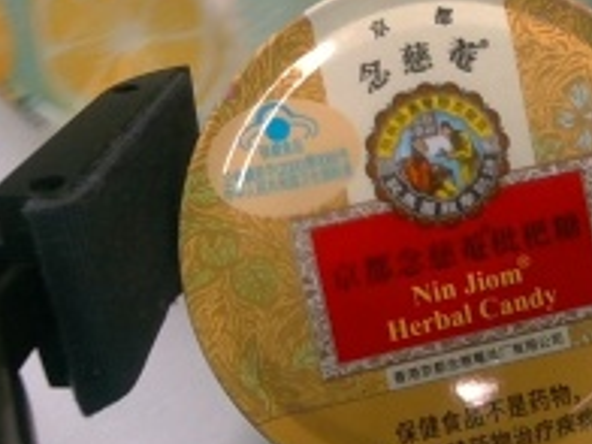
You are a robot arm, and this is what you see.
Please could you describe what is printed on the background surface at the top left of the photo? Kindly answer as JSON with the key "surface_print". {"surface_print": "blurry orange or lemon slice"}
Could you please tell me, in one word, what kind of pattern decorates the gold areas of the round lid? Floral
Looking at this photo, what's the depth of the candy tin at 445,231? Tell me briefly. I'd say 0.076 m.
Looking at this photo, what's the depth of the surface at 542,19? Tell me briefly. Close to 0.073 m.
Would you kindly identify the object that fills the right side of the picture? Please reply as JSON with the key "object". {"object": "round tin of Nin Jiom Herbal Candy"}
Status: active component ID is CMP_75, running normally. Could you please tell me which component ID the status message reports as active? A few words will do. Component CMP_75
